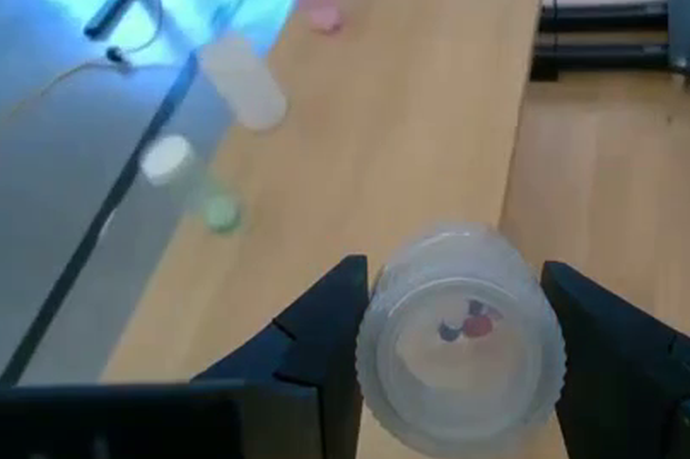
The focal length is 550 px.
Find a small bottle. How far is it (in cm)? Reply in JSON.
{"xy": [175, 169], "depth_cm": 28.5}
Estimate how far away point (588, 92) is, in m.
0.51
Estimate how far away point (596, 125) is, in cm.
48.6
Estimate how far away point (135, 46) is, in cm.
237.7
